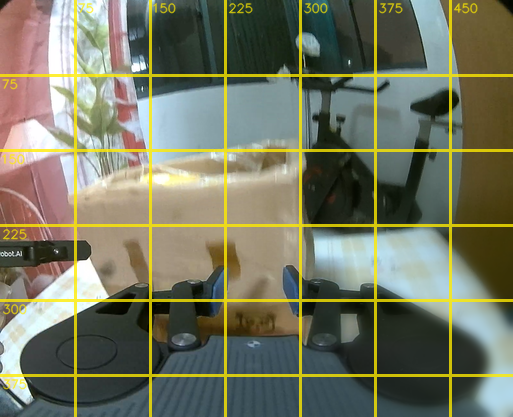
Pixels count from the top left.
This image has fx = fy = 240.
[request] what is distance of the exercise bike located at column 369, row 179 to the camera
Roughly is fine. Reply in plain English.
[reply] It's 101 centimetres away.
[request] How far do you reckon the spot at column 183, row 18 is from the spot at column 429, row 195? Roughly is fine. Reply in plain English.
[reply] The distance is about 186 centimetres.
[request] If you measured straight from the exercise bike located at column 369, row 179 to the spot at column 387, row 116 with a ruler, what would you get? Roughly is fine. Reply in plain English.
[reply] About 47 centimetres, straight-line.
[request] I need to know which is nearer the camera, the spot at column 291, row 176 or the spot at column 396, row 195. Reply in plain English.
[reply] Closer: the spot at column 291, row 176
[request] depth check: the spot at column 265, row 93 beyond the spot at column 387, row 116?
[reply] Yes.
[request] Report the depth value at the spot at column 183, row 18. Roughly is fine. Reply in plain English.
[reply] About 114 centimetres from the camera.
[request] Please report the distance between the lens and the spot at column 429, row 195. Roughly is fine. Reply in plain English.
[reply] Its depth is about 104 centimetres.
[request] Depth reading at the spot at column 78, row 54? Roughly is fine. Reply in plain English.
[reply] Approximately 50 centimetres.
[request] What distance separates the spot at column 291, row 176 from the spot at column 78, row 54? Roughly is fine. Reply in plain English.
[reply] About 85 centimetres.
